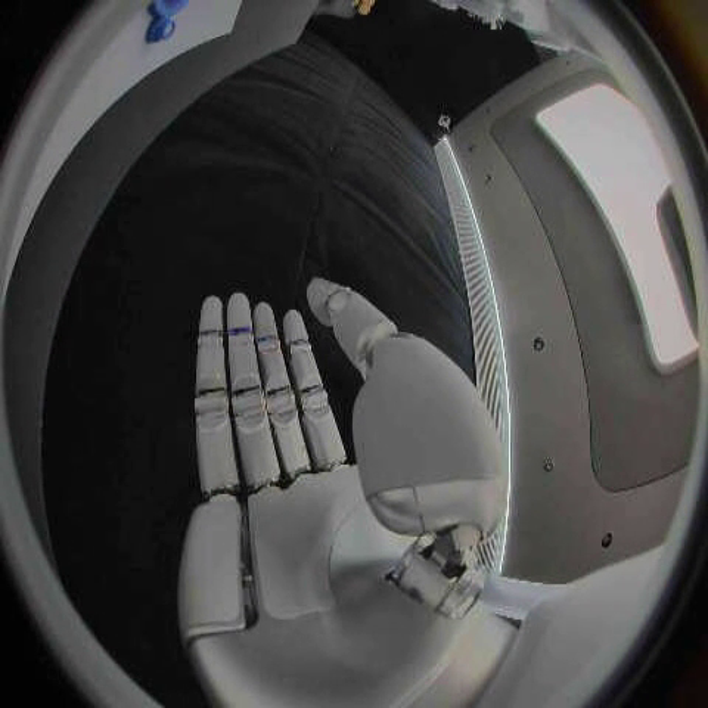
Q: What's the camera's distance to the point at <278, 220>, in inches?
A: roughly 23.9 inches
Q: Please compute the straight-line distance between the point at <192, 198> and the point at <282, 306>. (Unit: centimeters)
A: roughly 41.5 centimeters
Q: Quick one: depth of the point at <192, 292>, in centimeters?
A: roughly 41.2 centimeters
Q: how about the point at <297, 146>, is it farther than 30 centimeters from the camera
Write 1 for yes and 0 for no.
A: 1
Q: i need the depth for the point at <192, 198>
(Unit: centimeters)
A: roughly 43.0 centimeters
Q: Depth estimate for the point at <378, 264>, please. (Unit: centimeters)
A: roughly 89.7 centimeters
